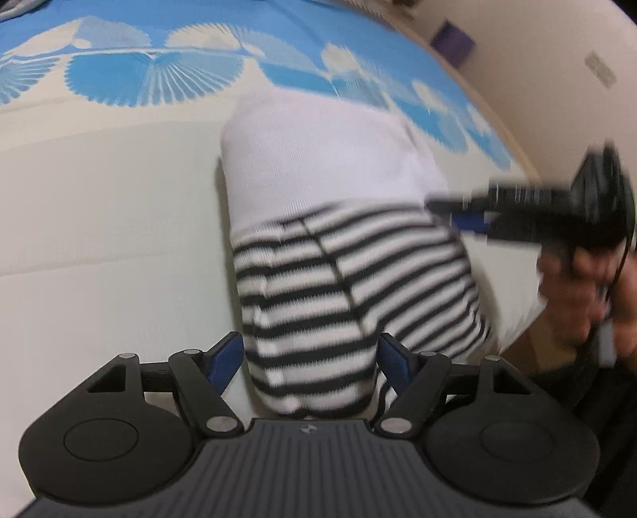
Identify the one closer to the camera: the point at (565, 312) or the point at (203, 107).
a: the point at (565, 312)
b: the point at (203, 107)
a
Distance of the point at (142, 322) relative to the point at (565, 312)?
a: 54 centimeters
b: 33 centimeters
b
Compare the point at (241, 387) with the point at (378, 440): which one is closer to the camera?
a: the point at (241, 387)
b: the point at (378, 440)
b
Camera distance of the point at (91, 328)?
a: 6 centimeters
b: 15 centimeters
c: 10 centimeters
d: 4 centimeters
b
What is the Euclidean distance between the point at (91, 328) and the point at (203, 107)?
a: 25 centimeters
b: 116 centimeters
c: 42 centimeters
d: 70 centimeters
a
What is the depth value of the point at (142, 322)?
a: 17 centimeters
b: 37 centimeters
a
How far back from the lens is the point at (112, 186)?
a: 40 centimeters
b: 20 centimeters
b
